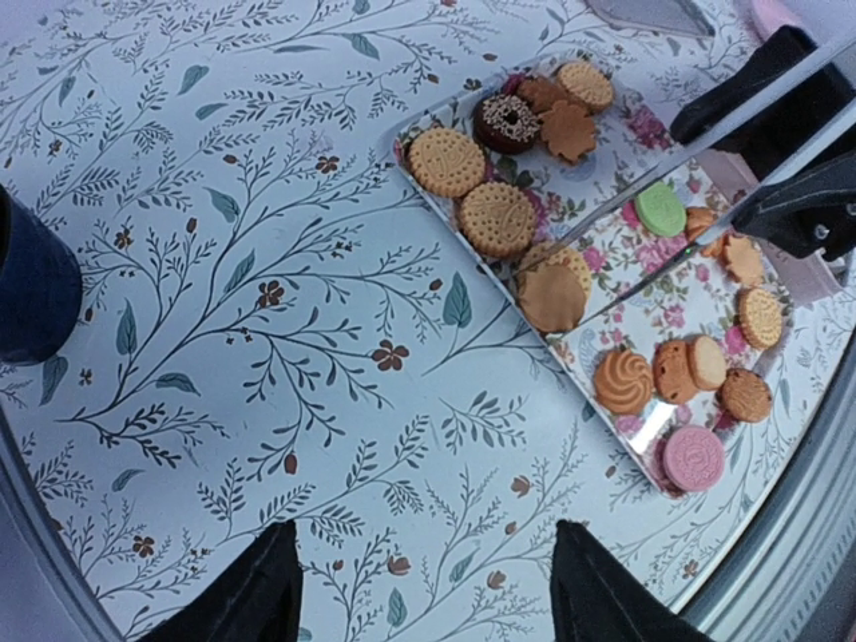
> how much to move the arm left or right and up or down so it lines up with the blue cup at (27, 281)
19.6 centimetres to the left / 3.1 centimetres up
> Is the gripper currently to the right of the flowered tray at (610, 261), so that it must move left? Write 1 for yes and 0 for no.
0
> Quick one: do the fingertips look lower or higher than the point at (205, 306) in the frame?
Lower
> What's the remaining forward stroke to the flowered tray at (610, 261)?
Around 20.9 centimetres
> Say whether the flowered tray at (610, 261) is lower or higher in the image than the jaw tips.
Higher
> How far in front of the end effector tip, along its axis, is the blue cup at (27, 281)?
Around 9.3 centimetres
